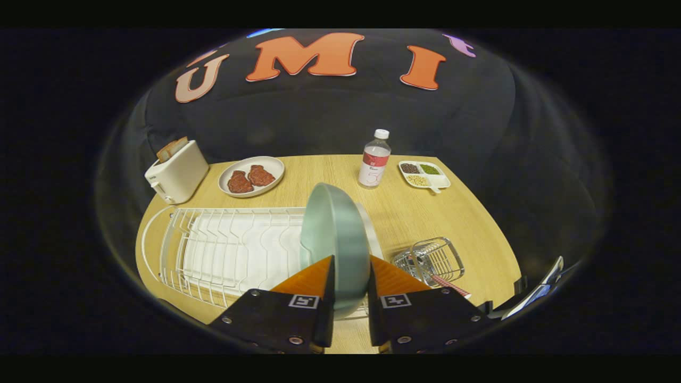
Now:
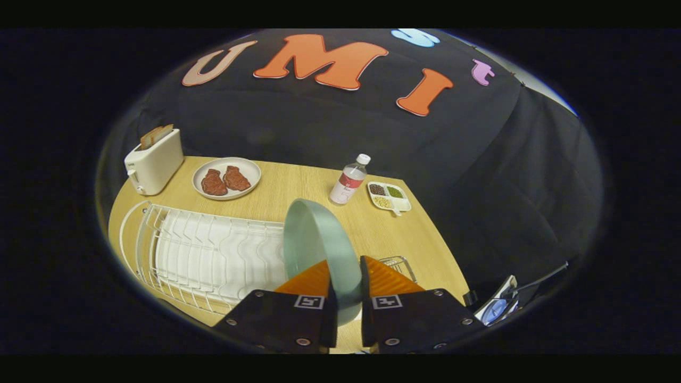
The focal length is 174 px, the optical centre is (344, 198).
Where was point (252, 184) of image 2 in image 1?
[276, 178]
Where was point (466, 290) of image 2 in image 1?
[518, 276]
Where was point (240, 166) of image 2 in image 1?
[264, 163]
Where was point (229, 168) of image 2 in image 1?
[252, 167]
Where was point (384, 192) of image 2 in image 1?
[418, 170]
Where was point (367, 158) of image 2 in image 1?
[385, 132]
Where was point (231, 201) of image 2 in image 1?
[257, 197]
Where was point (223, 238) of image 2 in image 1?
[248, 233]
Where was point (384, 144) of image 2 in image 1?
[405, 122]
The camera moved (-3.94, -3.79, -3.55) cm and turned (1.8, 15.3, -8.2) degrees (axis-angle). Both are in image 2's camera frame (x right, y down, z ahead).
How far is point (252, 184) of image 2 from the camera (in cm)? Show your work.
In image 1: (276, 178)
Lens distortion: too large to triangulate
Estimated depth ≈ 41.4 cm
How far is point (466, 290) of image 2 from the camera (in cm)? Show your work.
In image 1: (518, 276)
Lens distortion: too large to triangulate
Estimated depth ≈ 36.5 cm
